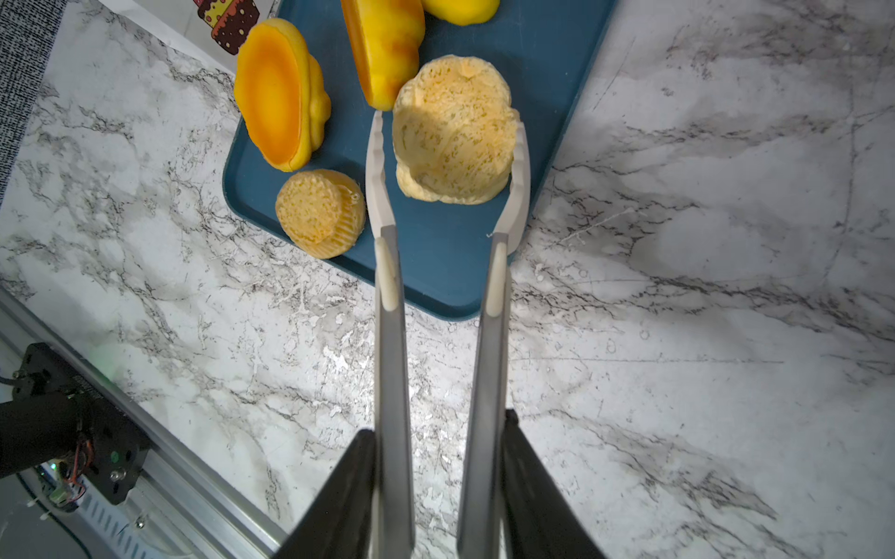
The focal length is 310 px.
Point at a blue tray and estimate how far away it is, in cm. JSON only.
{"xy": [436, 256], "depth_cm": 24.5}
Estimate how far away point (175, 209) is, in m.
0.33
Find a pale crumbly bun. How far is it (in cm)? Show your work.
Position in the image: (453, 130)
Endpoints: (391, 124), (516, 134)
Span in the image = sqrt((516 - 391)**2 + (134 - 124)**2) = 125 px
Physical span ~ 7.2 cm
Depth = focal length * physical span / span in the image = 310 * 7.2 / 125 = 17.9 cm
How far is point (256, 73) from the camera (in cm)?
22.8
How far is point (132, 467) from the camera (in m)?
0.31
